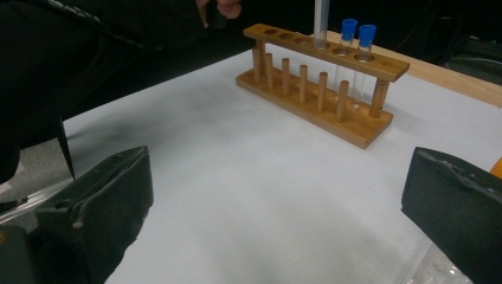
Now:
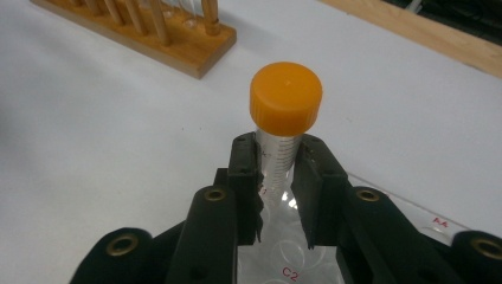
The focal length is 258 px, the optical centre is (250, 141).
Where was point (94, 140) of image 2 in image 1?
[289, 182]
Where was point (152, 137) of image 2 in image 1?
[331, 187]
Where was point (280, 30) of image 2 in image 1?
[429, 116]
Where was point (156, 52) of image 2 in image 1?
[331, 126]
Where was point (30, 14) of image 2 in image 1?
[238, 93]
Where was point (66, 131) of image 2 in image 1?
[270, 173]
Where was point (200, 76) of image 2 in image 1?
[365, 147]
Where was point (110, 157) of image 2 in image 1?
[303, 196]
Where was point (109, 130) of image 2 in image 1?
[299, 177]
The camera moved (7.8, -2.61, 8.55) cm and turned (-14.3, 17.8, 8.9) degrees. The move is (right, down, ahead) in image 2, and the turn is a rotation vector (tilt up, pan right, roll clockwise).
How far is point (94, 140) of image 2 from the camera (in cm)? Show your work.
Match in image 1: (289, 182)
Lens distortion: small
Without the rotation = (289, 182) rotated by (14.3, -17.8, -8.9) degrees = (209, 117)
Disparity in x = 209 - 94 = 115 px
Pixels from centre = 209 - 250 = -41 px
Depth = (focal length * move right - pixels from centre * move ahead) / disparity = (258 * 7.8 - (-41) * 8.55) / 115 = (2012.4 - (-350.55)) / 115 = 2362.95 / 115 = 20.5 cm
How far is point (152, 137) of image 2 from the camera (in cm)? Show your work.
Match in image 1: (331, 187)
Lens distortion: small
Without the rotation = (331, 187) rotated by (14.3, -17.8, -8.9) degrees = (249, 115)
Disparity in x = 249 - 152 = 97 px
Pixels from centre = 249 - 250 = -1 px
Depth = (focal length * move right - pixels from centre * move ahead) / disparity = (258 * 7.8 - (-1) * 8.55) / 97 = (2012.4 - (-8.55)) / 97 = 2020.95 / 97 = 20.8 cm
